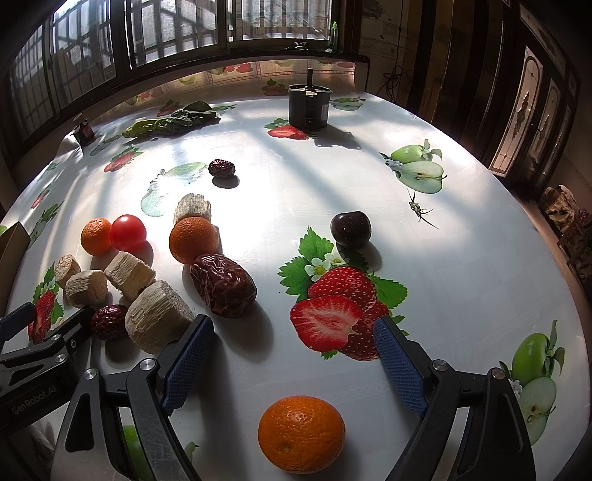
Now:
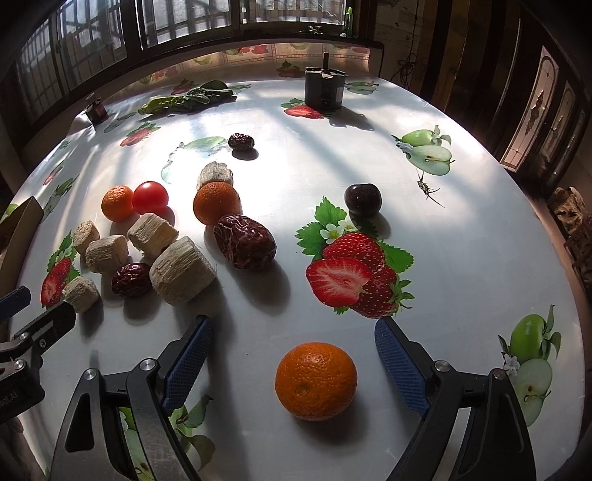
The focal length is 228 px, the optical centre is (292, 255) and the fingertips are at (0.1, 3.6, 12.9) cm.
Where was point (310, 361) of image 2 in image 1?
[291, 420]
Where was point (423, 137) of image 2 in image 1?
[412, 153]
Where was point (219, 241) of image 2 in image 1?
[196, 282]
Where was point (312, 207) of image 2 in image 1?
[295, 240]
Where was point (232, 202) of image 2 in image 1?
[209, 240]
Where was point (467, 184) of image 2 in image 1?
[461, 200]
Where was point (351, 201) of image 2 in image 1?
[338, 233]
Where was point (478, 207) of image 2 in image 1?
[474, 225]
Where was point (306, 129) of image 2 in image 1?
[290, 151]
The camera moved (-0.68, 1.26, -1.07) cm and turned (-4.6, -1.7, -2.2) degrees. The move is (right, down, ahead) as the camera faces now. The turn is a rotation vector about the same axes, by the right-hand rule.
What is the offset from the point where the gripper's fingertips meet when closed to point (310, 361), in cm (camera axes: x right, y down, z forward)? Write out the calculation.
Match in image 1: (291, 420)
Lens distortion: too large to triangulate
Depth by eye ≈ 8.3 cm
Right of the camera ≈ 0.7 cm
Down from the camera ≈ 4.2 cm
From the fingertips = (right, down, depth) − fingertips = (0.7, 4.2, 8.3) − (0.1, 3.6, 12.9) = (0.6, 0.6, -4.6) cm
Between the fingers? maybe
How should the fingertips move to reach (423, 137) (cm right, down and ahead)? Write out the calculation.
Match in image 1: (412, 153)
Lens distortion: too large to triangulate
Depth by eye ≈ 22.6 cm
Right of the camera ≈ 16.6 cm
Down from the camera ≈ -15.1 cm
From the fingertips = (right, down, depth) − fingertips = (16.6, -15.1, 22.6) − (0.1, 3.6, 12.9) = (16.5, -18.7, 9.7) cm
Between the fingers? no
